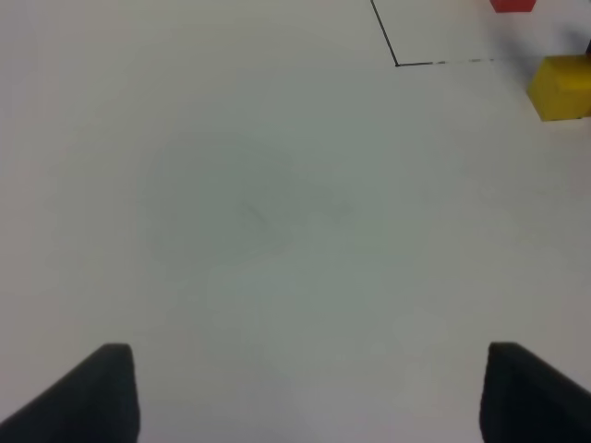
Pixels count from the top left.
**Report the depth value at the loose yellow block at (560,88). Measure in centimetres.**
Approximately 46.5 centimetres.

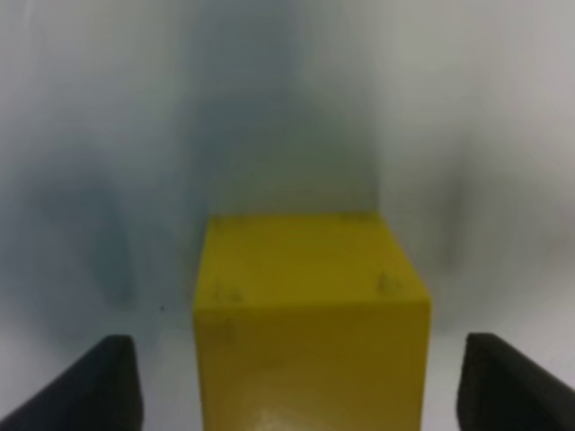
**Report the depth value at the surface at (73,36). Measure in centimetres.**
Approximately 11.5 centimetres.

